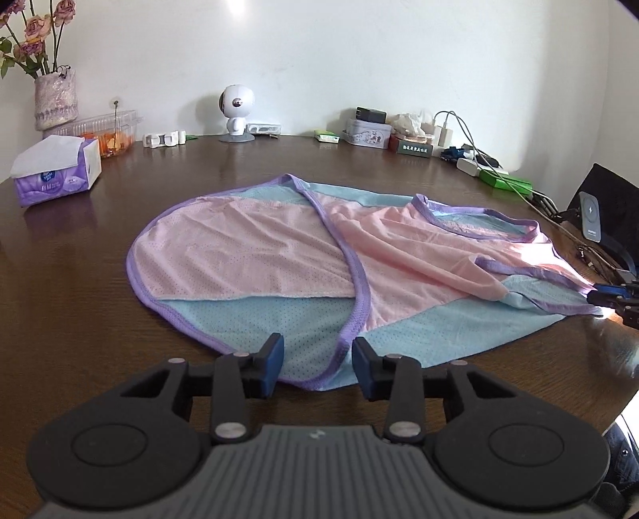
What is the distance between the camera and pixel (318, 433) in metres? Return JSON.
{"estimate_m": 0.058}

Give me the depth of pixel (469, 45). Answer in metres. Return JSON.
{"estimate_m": 0.596}

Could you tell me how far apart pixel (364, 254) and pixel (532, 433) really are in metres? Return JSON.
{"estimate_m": 0.219}

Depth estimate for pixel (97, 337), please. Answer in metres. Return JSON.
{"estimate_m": 0.153}

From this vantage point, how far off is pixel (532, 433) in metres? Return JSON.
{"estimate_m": 0.047}

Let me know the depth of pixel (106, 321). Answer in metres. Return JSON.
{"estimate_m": 0.165}

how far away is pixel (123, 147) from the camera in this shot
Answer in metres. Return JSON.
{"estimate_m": 0.517}

